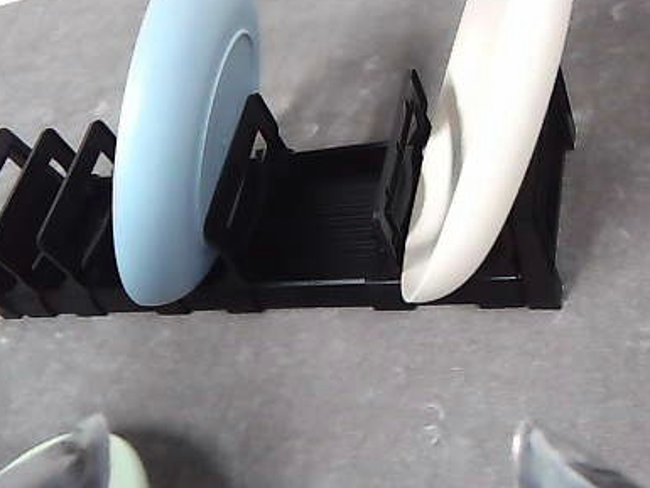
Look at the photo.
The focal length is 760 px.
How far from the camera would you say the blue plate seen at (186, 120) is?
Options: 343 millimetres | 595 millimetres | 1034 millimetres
343 millimetres
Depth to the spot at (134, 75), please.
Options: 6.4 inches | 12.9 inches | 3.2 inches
12.9 inches
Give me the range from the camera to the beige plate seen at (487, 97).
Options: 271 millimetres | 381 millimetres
271 millimetres
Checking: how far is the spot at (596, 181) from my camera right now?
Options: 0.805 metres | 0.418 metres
0.418 metres
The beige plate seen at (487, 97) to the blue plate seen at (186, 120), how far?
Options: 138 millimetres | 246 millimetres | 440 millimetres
138 millimetres
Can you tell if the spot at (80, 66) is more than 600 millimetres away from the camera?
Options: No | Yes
Yes
